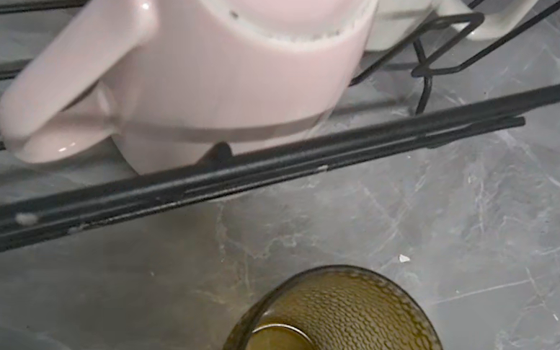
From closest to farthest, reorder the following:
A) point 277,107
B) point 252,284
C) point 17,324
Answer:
point 277,107
point 17,324
point 252,284

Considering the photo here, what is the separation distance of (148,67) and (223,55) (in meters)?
0.026

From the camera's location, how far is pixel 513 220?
272 millimetres

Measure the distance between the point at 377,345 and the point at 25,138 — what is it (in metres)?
0.129

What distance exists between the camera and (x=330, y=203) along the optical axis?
0.788ft

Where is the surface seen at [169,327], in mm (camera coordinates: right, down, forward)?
(-47, 61, 200)

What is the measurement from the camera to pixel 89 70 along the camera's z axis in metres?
0.129

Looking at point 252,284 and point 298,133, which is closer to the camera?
point 298,133

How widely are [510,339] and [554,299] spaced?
0.129 feet

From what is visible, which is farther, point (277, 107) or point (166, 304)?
point (166, 304)

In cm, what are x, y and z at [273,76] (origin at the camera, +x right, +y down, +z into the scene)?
(-0.2, -2.1, 11.6)

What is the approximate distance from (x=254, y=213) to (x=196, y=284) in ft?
0.135

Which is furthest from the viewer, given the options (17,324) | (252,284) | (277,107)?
(252,284)

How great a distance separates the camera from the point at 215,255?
0.215m

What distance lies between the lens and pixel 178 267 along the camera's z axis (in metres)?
0.209

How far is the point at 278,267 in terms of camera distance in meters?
0.222

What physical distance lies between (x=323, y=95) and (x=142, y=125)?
0.187 feet

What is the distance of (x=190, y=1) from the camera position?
10.8 centimetres

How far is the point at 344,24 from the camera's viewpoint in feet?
0.376

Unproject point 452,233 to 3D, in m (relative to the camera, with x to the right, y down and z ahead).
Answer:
(0.093, 0.031, 0.257)

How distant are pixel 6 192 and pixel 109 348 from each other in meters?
0.072

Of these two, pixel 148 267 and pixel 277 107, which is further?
pixel 148 267

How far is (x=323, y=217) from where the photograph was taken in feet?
0.777
